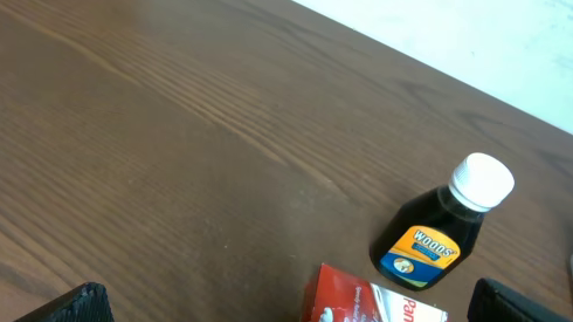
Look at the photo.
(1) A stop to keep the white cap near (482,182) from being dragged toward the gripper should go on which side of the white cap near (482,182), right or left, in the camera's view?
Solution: Left
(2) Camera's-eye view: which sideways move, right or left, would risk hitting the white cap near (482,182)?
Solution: Right
